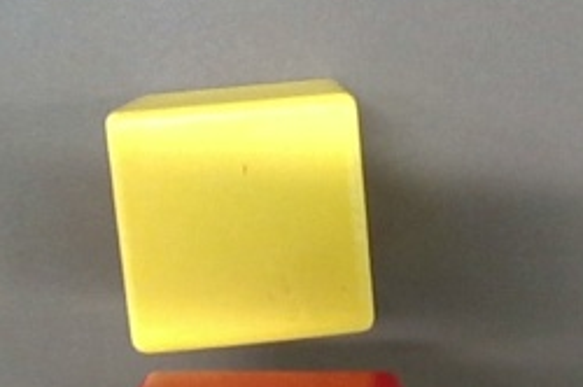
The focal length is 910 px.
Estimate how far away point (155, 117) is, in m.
0.174
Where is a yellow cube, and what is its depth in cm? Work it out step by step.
Position in the image: (236, 185)
Edges: (118, 227), (364, 203)
Apparent span = sqrt((364 - 118)^2 + (227 - 203)^2) = 247 px
Physical span: about 4.9 cm
Depth = focal length * physical span / apparent span = 910 * 4.9 / 247 = 18.1 cm
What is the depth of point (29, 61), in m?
0.215
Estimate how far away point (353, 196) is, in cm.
18.0
